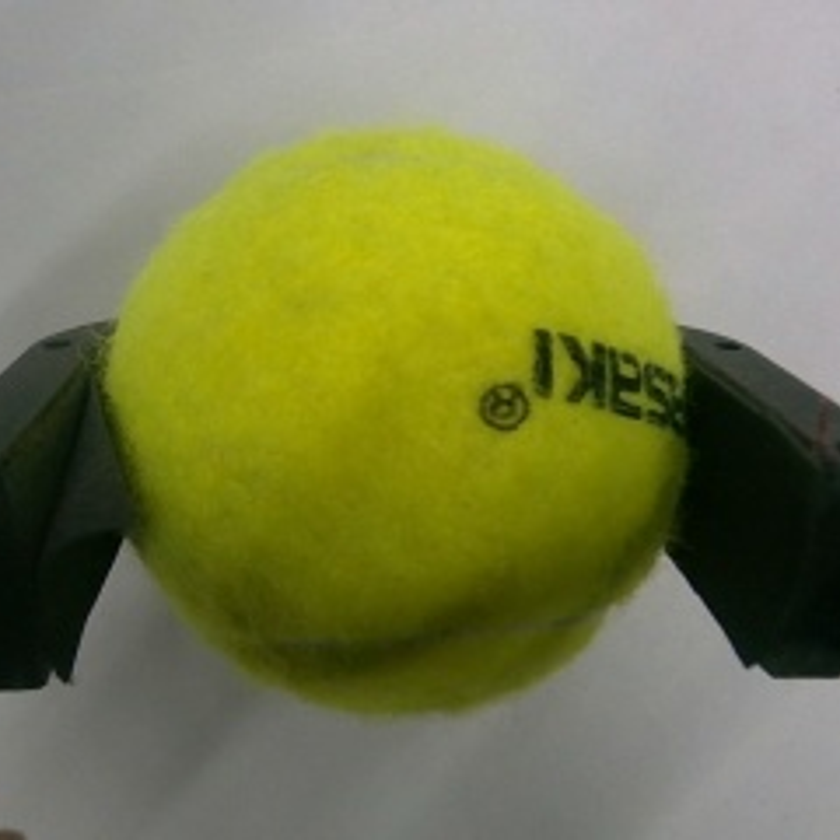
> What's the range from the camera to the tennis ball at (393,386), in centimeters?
7.7 centimeters
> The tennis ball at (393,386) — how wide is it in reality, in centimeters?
6.7 centimeters
